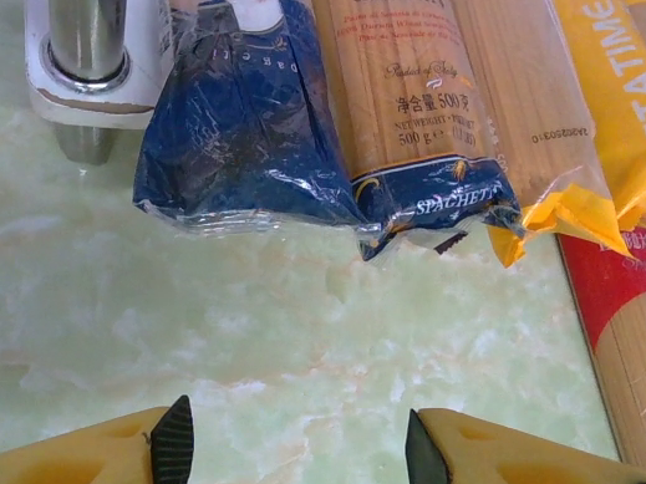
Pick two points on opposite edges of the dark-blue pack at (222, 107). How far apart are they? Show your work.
Real span ≈ 8.1 cm
Edge pixels: (197, 7), (254, 229)
Apparent span = √((254 − 197)² + (229 − 7)²) = 229 px
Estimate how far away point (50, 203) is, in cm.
22.2
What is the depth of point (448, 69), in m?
0.204
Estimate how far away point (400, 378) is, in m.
0.264
